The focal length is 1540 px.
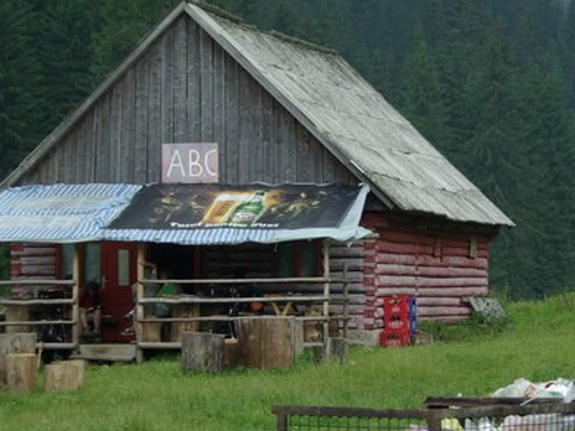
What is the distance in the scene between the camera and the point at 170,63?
34479 millimetres

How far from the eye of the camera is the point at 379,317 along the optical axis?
32.6m

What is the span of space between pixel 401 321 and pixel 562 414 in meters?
23.1

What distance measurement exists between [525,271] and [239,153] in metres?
46.1

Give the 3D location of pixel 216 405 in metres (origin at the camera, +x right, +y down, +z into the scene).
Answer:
(-0.97, 2.60, 21.17)

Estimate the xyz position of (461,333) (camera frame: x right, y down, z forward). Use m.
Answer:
(3.90, 2.65, 34.43)

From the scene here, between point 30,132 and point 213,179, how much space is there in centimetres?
3761

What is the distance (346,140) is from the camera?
108 ft

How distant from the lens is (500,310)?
37.7m

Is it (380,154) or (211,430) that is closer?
(211,430)

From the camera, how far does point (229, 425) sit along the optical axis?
65.4 ft

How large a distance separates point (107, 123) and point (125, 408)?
1420 cm

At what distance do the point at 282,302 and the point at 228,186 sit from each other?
360 cm

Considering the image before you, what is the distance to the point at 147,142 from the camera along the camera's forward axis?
113 ft

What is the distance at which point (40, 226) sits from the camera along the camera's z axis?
107ft

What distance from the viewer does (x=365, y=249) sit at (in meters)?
31.8

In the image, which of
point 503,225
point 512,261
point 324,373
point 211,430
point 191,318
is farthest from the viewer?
point 512,261

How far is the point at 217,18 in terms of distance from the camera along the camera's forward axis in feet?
116

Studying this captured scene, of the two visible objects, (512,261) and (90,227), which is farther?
(512,261)

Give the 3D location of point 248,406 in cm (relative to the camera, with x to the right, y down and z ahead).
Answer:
(-53, 261, 2103)

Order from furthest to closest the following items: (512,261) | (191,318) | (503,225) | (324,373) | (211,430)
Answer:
(512,261) > (503,225) > (191,318) > (324,373) > (211,430)

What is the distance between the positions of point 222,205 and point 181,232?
1.32 metres

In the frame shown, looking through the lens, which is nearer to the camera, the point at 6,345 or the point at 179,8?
the point at 6,345
